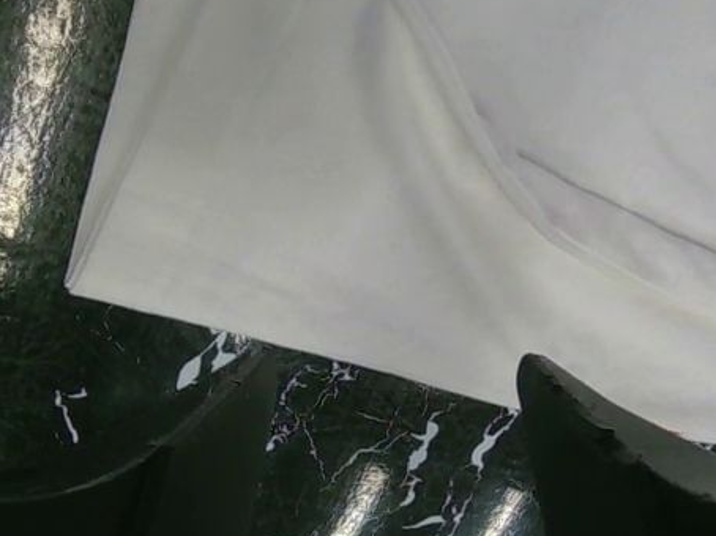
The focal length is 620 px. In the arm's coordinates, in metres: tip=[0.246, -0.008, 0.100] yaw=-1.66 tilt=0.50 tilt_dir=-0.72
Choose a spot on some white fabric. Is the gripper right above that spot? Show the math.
White fabric: at (428, 141)
Spot straight below the gripper: (326, 234)
Gap right in the picture: about 0.037 m
Gap up in the picture: about 0.032 m
Picture right, in the arm's axes = (cos(yaw), sin(yaw)) = (cos(-1.66), sin(-1.66)) = (-0.089, -0.996)
Picture up, in the arm's axes = (-sin(yaw), cos(yaw)) = (0.996, -0.089)
Move = gap right * picture right + gap up * picture up = 0.037 * (-0.089, -0.996) + 0.032 * (0.996, -0.089) = (0.029, -0.040) m
Goal = tip + move = (0.246, -0.008) + (0.029, -0.040) = (0.275, -0.048) m
Distance to move = sqrt(0.029^2 + (-0.040)^2) = 0.049 m
Lined up (within 0.02 m)? 0.049 >= 0.02, so no
